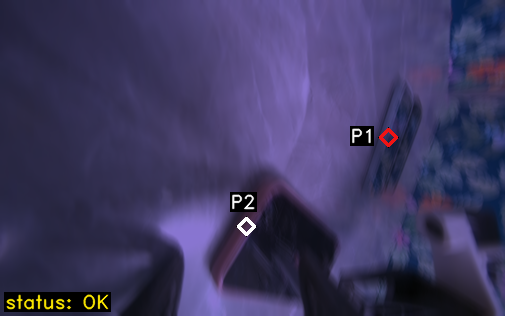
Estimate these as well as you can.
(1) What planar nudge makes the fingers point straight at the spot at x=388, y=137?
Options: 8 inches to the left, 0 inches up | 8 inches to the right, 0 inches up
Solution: 8 inches to the right, 0 inches up
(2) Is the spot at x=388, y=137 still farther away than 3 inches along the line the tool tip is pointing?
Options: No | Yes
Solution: Yes
